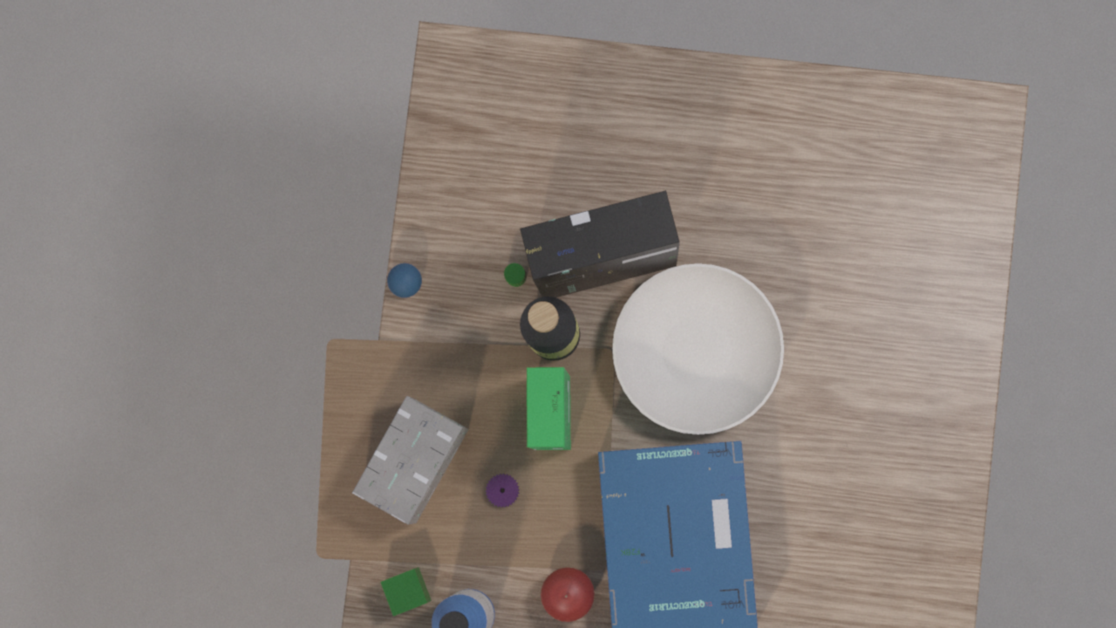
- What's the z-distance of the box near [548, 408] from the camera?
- 6.3 ft.
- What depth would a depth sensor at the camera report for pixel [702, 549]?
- 6.6 ft.
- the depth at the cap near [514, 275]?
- 6.9 ft.
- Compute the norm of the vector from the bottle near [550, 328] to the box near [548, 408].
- 0.3 ft.
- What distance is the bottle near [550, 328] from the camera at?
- 6.2 ft.
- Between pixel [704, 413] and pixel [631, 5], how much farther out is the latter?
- 3.3 ft.
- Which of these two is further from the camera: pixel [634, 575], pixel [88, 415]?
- Pixel [88, 415].
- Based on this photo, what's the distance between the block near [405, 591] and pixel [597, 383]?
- 1.0 ft.
